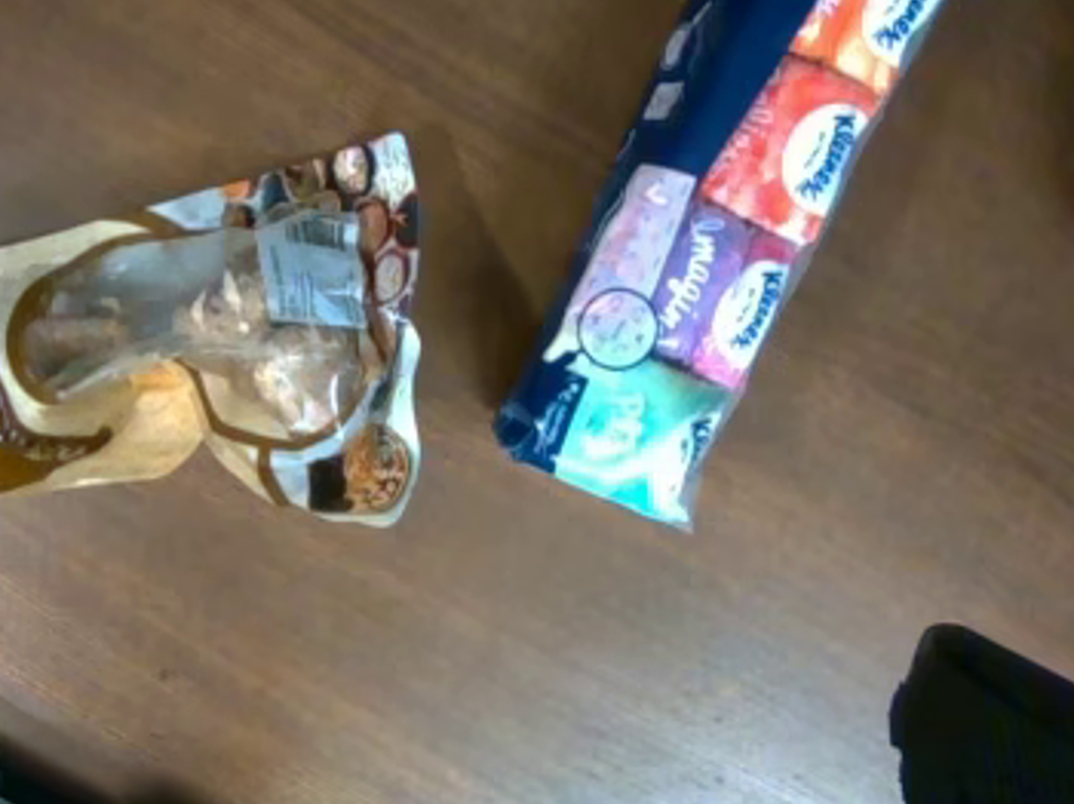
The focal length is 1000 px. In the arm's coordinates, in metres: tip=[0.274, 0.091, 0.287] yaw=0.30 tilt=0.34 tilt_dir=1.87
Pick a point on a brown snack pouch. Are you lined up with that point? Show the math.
Brown snack pouch: at (188, 323)
Spot straight below the gripper: (398, 350)
Offset right in the image ≈ -0.075 m
Offset up in the image ≈ 0.008 m
Image right, in the arm's axes = (cos(yaw), sin(yaw)) = (cos(0.30), sin(0.30)) = (0.955, 0.296)
Image up, in the arm's axes = (-sin(yaw), cos(yaw)) = (-0.296, 0.955)
Move = offset right × image right + offset up × image up = -0.075 × (0.955, 0.296) + 0.008 × (-0.296, 0.955) = (-0.074, -0.015) m
Target = tip + move = (0.274, 0.091) + (-0.074, -0.015) = (0.200, 0.076) m
Length of the move = √((-0.074)² + (-0.015)²) = 0.076 m
Lined up (within 0.02 m)? 0.076 ≥ 0.02, so no
